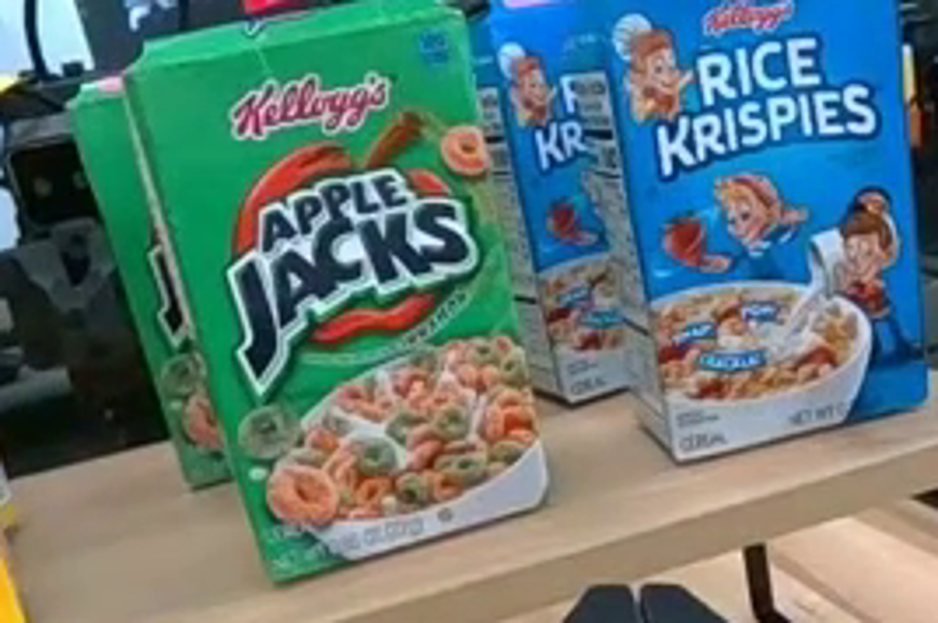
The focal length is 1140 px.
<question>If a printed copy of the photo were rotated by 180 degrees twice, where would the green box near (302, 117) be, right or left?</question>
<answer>Left.</answer>
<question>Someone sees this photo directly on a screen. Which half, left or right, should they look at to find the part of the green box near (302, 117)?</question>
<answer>Left.</answer>
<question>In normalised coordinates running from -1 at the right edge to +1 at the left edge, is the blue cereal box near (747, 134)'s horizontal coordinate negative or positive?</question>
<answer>Negative.</answer>
